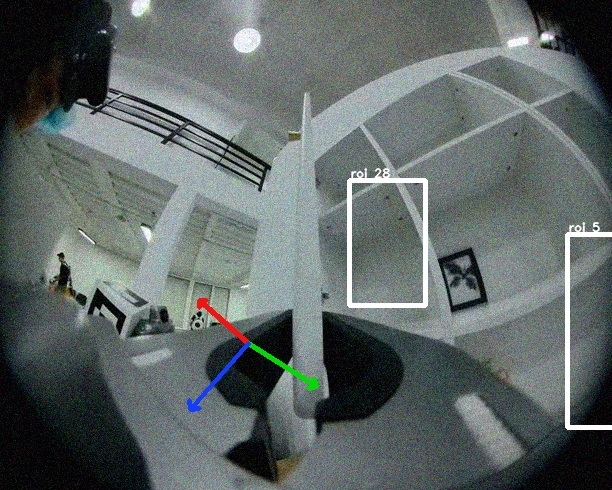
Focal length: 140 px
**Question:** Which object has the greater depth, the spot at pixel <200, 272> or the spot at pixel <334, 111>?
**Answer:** spot at pixel <200, 272>

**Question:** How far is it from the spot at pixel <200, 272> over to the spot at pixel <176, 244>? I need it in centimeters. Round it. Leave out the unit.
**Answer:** 371

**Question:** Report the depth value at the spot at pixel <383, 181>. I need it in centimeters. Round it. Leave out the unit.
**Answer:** 30

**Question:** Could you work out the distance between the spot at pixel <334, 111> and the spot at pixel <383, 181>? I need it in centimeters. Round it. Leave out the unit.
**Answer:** 157

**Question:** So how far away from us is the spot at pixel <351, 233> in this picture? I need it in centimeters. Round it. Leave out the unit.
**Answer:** 49

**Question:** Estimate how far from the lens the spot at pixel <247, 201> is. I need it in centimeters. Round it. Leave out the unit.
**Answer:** 166

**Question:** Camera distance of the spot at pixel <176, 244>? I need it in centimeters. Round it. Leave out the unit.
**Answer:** 111

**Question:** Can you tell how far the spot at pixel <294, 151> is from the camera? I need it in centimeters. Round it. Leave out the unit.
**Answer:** 164

